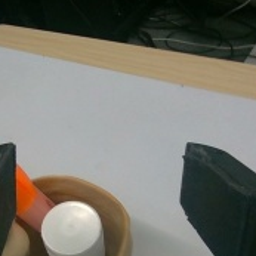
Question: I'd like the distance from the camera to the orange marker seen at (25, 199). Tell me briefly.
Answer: The orange marker seen at (25, 199) sits 6.0 inches from the camera.

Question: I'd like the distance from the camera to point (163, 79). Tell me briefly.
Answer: Point (163, 79) sits 16.5 inches from the camera.

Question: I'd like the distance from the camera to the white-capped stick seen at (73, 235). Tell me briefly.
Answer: The white-capped stick seen at (73, 235) sits 5.0 inches from the camera.

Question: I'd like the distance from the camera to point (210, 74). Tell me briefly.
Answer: Point (210, 74) sits 16.5 inches from the camera.

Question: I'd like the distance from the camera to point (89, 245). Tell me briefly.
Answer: Point (89, 245) sits 4.9 inches from the camera.

